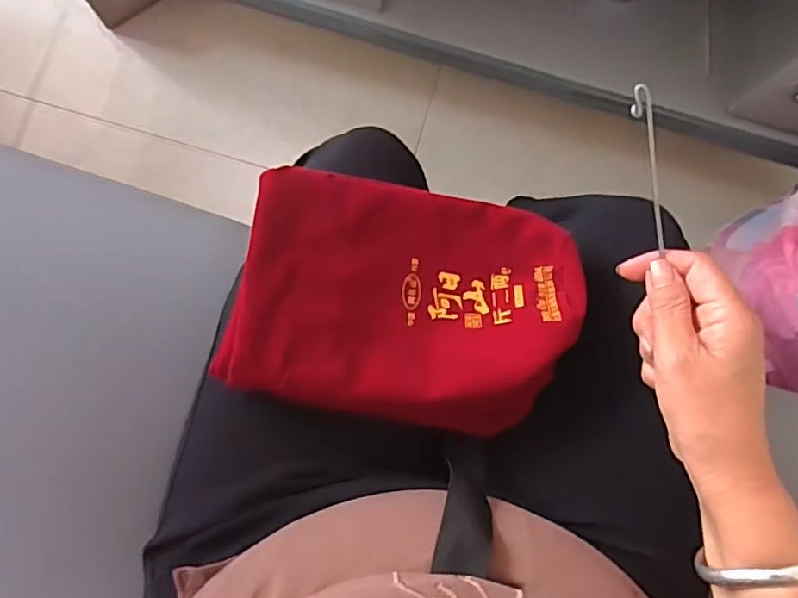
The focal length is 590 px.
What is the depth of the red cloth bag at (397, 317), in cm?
39.5
